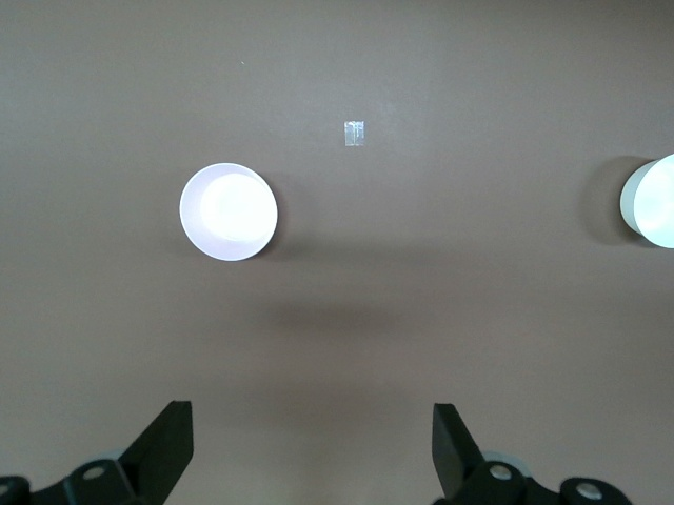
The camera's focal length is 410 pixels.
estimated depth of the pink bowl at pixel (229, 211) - 21.4 in.
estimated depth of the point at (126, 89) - 20.2 in.
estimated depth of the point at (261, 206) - 21.3 in.
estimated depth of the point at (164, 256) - 22.0 in.
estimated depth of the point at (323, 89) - 20.1 in.
